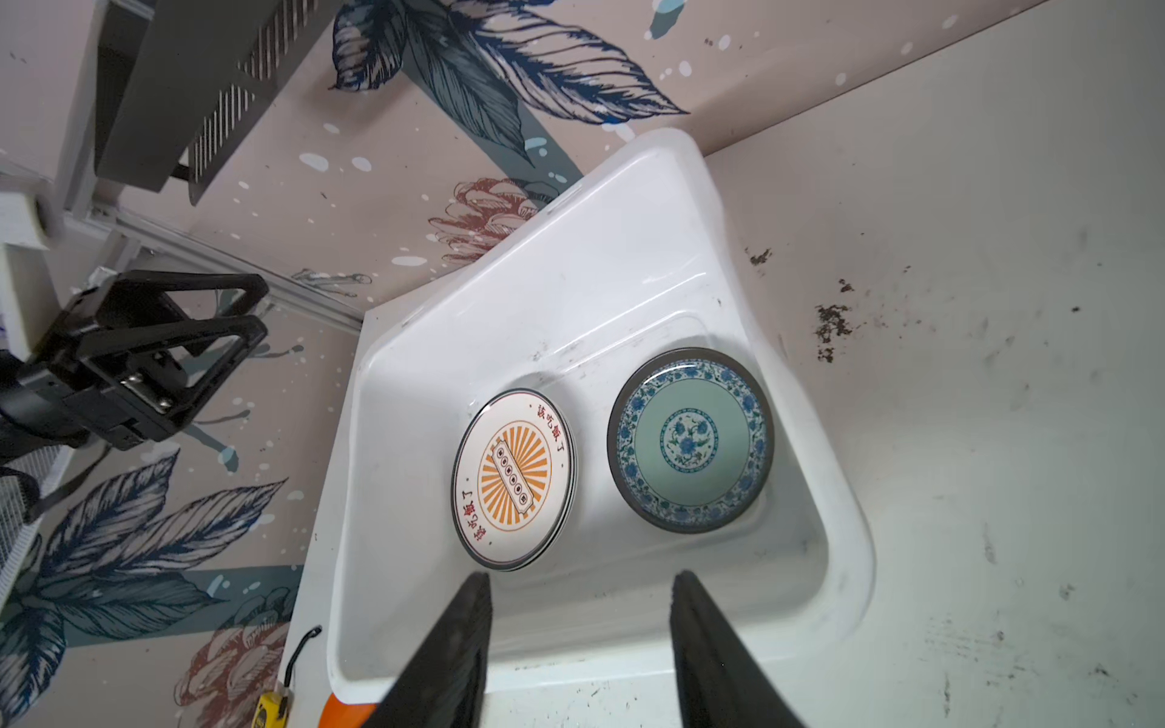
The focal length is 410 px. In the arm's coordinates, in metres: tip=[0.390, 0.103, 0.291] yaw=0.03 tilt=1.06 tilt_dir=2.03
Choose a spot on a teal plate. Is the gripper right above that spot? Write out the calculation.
Teal plate: at (689, 428)
Going straight down, the gripper lands at: (804, 575)
Error right in the picture ≈ -0.069 m
Error up in the picture ≈ 0.111 m
Picture right, in the arm's axes = (cos(yaw), sin(yaw)) = (cos(0.03), sin(0.03)) = (1.000, 0.030)
Picture up, in the arm's axes = (-sin(yaw), cos(yaw)) = (-0.030, 1.000)
Move = error right × picture right + error up × picture up = -0.069 × (1.000, 0.030) + 0.111 × (-0.030, 1.000) = (-0.072, 0.109) m
Goal = tip + move = (0.390, 0.103) + (-0.072, 0.109) = (0.318, 0.212) m
Distance to move = √((-0.072)² + 0.109²) = 0.131 m
Lined up (within 0.02 m)? 0.131 ≥ 0.02, so no
